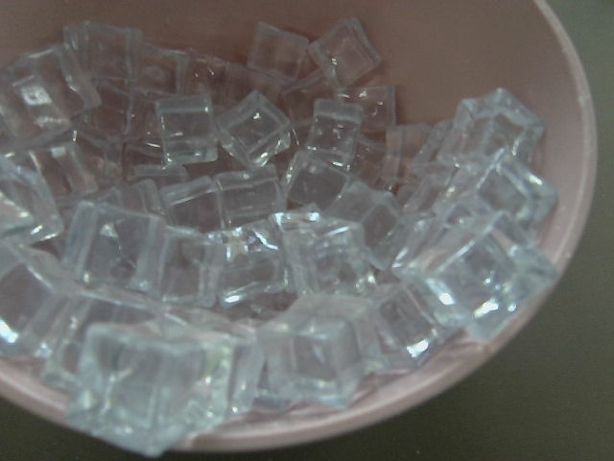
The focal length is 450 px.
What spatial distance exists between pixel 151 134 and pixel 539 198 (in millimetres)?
156

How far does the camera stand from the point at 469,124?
0.161 m

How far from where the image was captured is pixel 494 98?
15.7 cm

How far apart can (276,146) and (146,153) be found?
58mm

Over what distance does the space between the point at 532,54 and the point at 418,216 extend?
0.066 m

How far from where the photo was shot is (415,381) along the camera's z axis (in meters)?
0.105

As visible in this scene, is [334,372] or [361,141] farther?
[361,141]

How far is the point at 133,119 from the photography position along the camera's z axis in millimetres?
196

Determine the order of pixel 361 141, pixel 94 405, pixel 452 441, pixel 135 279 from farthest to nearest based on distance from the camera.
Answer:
pixel 361 141, pixel 452 441, pixel 135 279, pixel 94 405

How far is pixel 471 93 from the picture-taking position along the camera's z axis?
0.583 ft

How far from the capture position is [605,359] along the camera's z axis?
19.4cm

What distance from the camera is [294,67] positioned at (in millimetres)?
212

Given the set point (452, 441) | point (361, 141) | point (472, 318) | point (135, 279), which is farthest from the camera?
point (361, 141)

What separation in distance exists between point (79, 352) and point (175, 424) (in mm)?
28

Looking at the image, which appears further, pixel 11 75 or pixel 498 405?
pixel 498 405

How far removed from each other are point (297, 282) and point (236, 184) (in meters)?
0.060

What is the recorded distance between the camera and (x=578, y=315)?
202mm

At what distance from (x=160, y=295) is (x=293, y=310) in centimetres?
5.5

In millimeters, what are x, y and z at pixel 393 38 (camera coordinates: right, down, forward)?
(38, -85, 194)

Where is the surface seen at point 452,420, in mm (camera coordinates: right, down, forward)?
(59, 76, 182)

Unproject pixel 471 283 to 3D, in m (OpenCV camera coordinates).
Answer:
(0.043, 0.013, 0.117)

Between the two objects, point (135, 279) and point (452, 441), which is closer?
point (135, 279)

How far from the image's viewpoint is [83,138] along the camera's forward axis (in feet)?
0.602
